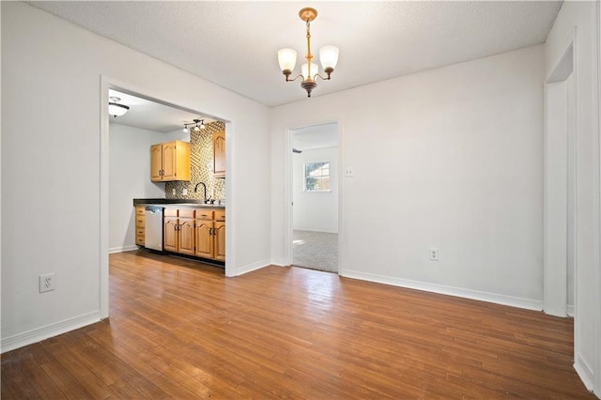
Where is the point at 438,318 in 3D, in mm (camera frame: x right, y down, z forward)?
(1207, 1042, 2393)

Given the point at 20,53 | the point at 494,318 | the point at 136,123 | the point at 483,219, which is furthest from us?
the point at 136,123

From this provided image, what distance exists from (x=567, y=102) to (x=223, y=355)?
3439 millimetres

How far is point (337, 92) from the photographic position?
374cm

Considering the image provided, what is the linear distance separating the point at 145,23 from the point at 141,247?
461cm

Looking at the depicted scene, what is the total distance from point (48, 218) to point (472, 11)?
363 centimetres

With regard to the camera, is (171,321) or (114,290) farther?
(114,290)

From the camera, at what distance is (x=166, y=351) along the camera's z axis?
189cm

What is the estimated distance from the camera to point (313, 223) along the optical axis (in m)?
8.32

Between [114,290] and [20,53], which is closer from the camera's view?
[20,53]

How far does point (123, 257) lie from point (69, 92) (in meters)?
3.46

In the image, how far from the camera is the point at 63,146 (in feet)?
7.09

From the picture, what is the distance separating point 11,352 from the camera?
1870mm

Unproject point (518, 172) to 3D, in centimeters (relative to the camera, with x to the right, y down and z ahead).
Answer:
(213, -27, 266)

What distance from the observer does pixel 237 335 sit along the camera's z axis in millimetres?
2105

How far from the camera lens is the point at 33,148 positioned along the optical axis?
2.02 m

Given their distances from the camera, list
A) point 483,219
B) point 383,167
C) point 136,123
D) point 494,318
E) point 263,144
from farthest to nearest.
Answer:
point 136,123 > point 263,144 > point 383,167 > point 483,219 > point 494,318

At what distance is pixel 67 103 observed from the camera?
2.18 meters

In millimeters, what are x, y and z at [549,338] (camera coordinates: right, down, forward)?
(1868, 1038, 2043)

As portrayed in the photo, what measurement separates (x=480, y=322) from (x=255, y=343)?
1886mm

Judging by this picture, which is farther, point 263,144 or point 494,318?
point 263,144

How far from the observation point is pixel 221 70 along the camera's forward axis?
311 cm

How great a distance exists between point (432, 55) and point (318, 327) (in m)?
2.84
